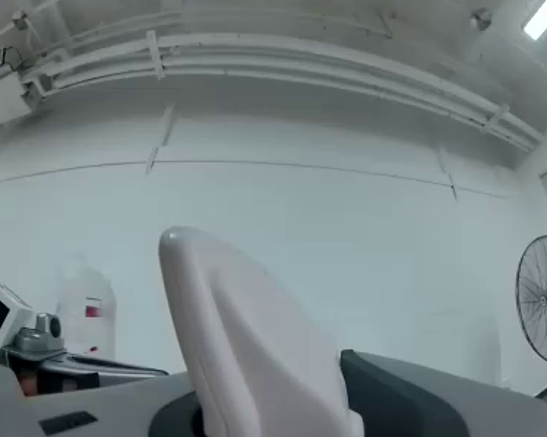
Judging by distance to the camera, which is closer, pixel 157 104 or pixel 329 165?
pixel 329 165

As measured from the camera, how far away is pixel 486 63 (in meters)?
1.435

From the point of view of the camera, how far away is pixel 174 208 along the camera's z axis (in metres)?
1.438

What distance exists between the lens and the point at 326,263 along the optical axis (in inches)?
50.84

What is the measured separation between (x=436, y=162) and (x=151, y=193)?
2361 millimetres

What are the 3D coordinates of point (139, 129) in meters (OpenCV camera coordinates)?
(-1.120, -0.738, 1.717)

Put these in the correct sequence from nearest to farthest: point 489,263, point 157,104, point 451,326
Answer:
point 451,326 → point 489,263 → point 157,104

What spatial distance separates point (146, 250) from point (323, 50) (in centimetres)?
173.5

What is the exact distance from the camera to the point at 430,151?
1.742 m

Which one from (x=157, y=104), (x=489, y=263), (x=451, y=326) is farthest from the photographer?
(x=157, y=104)

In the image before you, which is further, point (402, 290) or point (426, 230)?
point (426, 230)

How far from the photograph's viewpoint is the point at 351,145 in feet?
5.580

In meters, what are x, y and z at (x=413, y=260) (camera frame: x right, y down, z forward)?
(0.945, 0.282, 1.289)

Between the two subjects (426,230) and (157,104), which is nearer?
(426,230)

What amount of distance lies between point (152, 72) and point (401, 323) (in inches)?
98.69

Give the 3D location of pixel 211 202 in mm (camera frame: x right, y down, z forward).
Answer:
(-405, -106, 1456)

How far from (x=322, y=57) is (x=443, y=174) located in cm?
143.6

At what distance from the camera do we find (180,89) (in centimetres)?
193.6

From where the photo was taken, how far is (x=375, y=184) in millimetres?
1544

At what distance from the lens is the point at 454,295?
3.833 feet

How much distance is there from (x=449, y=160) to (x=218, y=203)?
2.123m

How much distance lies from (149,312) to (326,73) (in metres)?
1.927

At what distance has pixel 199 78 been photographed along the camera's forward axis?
201.2 cm
